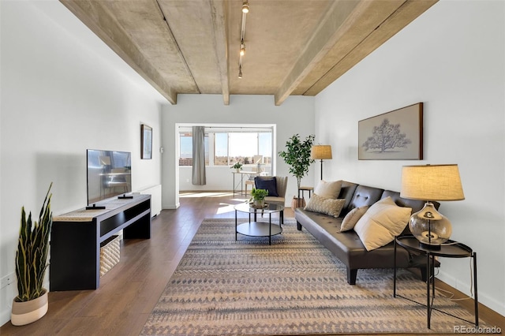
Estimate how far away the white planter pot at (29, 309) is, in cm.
181.3
